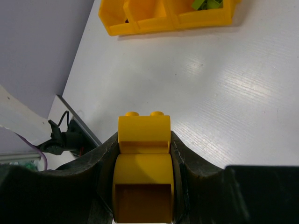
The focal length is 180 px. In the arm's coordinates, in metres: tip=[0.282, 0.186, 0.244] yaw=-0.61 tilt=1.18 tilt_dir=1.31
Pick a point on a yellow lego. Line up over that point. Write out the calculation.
Yellow lego: pixel (142, 140)
Going straight down, the gripper lands at: (233, 139)
Gap right in the image ≈ 0.025 m (as if seen from straight overhead; perspective puts the point's pixel left of the landing spot)
Gap up in the image ≈ -0.007 m
Image right, in the arm's axes = (cos(yaw), sin(yaw)) = (cos(-0.61), sin(-0.61)) = (0.820, -0.573)
Image up, in the arm's axes = (-sin(yaw), cos(yaw)) = (0.573, 0.820)
Move = gap right × image right + gap up × image up = 0.025 × (0.820, -0.573) + (-0.007) × (0.573, 0.820) = (0.016, -0.020) m
Target = tip + move = (0.282, 0.186) + (0.016, -0.020) = (0.298, 0.166) m
Distance to move = √(0.016² + (-0.020)²) = 0.026 m
Lined up before moving (within 0.02 m)? 0.026 ≥ 0.02, so no
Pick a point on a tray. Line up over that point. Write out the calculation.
Tray: pixel (141, 21)
Going straight down, the gripper lands at: (233, 139)
Gap right in the image ≈ -0.175 m
Gap up in the image ≈ 0.284 m
Image right, in the arm's axes = (cos(yaw), sin(yaw)) = (cos(-0.61), sin(-0.61)) = (0.820, -0.573)
Image up, in the arm's axes = (-sin(yaw), cos(yaw)) = (0.573, 0.820)
Move = gap right × image right + gap up × image up = -0.175 × (0.820, -0.573) + 0.284 × (0.573, 0.820) = (0.019, 0.333) m
Target = tip + move = (0.282, 0.186) + (0.019, 0.333) = (0.301, 0.519) m
Distance to move = √(0.019² + 0.333²) = 0.334 m
Lined up before moving (within 0.02 m)? 0.334 ≥ 0.02, so no
